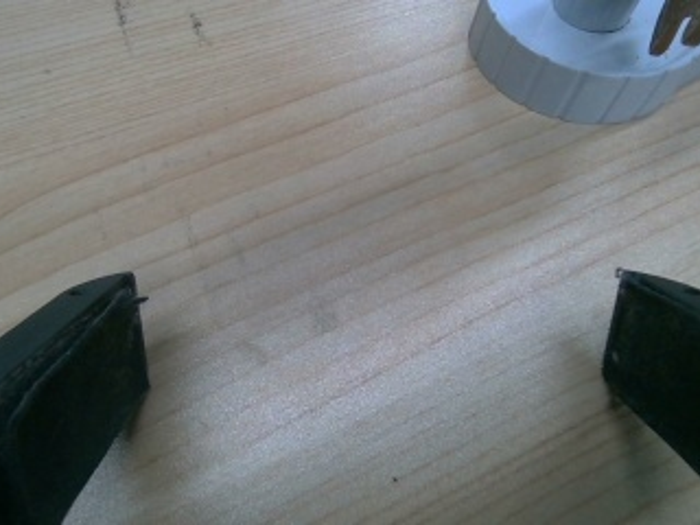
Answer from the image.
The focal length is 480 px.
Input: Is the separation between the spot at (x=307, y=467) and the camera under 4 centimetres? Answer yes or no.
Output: No
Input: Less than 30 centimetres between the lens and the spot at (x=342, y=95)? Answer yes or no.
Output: Yes
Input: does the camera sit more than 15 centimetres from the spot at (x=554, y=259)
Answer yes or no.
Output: No
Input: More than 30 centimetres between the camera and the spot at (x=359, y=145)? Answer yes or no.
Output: No
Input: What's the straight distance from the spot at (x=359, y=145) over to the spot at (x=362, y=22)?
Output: About 4.7 centimetres
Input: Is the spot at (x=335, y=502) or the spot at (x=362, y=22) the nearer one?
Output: The spot at (x=335, y=502)
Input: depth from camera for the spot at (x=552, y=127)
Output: About 12.6 centimetres
